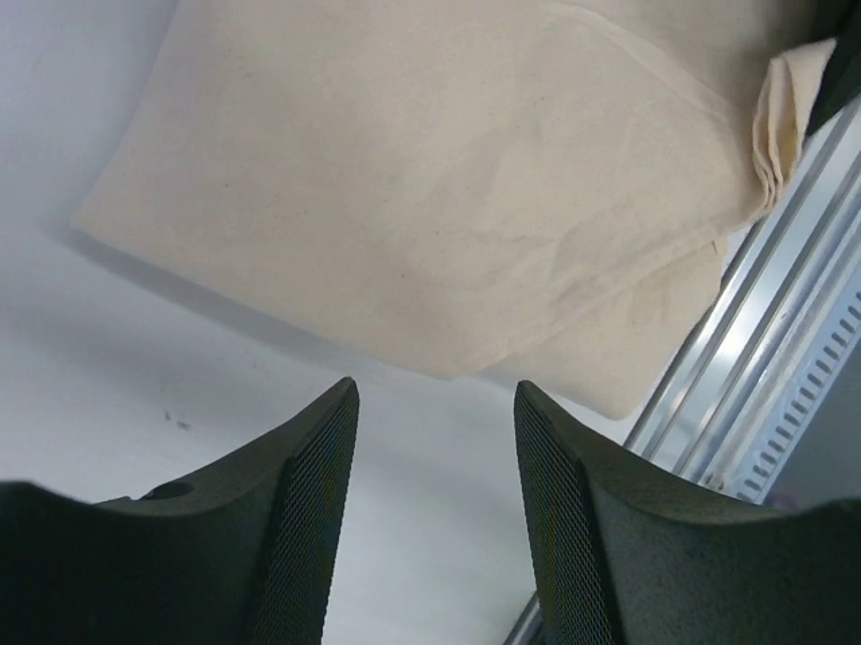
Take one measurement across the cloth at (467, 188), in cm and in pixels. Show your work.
True size ≈ 29.4 cm
Endpoints: (94, 188), (780, 188)
Apparent size = 780 − 94 = 686 px
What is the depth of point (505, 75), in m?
0.197
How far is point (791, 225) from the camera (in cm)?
33.7
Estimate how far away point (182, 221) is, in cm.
21.4
